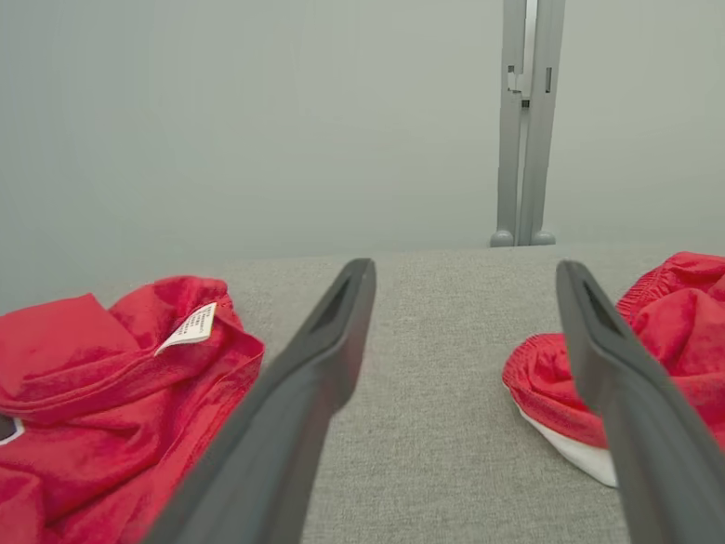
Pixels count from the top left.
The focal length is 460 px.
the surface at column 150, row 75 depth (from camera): 67.2 centimetres
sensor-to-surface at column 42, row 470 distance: 23.2 centimetres
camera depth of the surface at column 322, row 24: 61.5 centimetres
